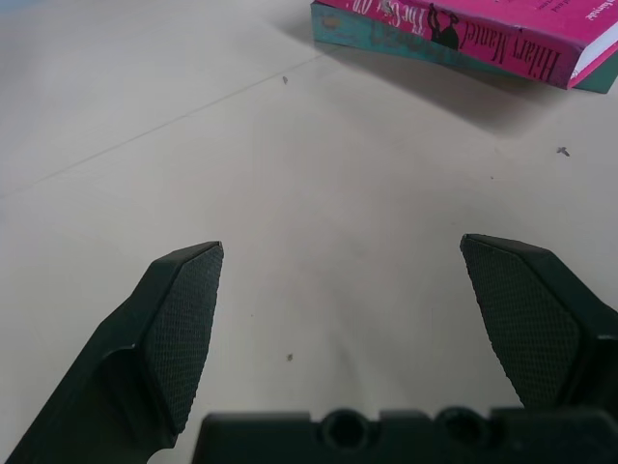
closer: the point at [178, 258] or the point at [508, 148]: The point at [178, 258]
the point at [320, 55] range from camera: 330 mm
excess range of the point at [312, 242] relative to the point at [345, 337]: 34 mm
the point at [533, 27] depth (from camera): 209 mm
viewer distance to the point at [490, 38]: 226 mm
